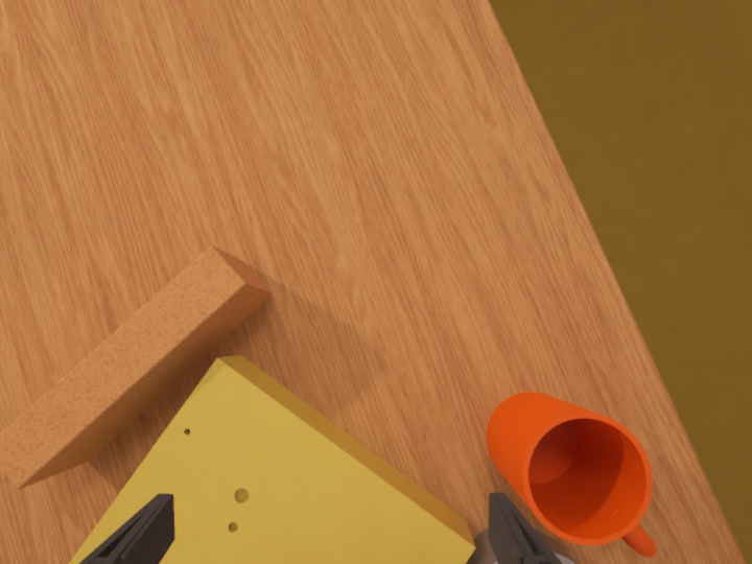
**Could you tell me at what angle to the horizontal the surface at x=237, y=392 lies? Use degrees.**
0

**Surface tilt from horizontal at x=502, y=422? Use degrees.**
90

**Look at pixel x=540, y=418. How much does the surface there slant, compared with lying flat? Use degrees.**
90

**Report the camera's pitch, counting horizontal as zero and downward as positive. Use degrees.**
83

